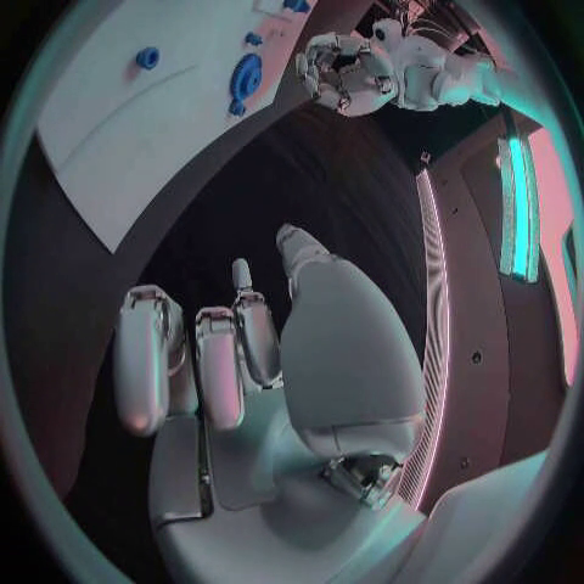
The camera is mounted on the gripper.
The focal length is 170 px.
3D dist the point at (150, 191) to the point at (190, 125) - 8.0 centimetres.
3D dist the point at (186, 138) to the point at (177, 151) - 1.8 centimetres.
the point at (234, 127) z-depth - 23.2 centimetres.
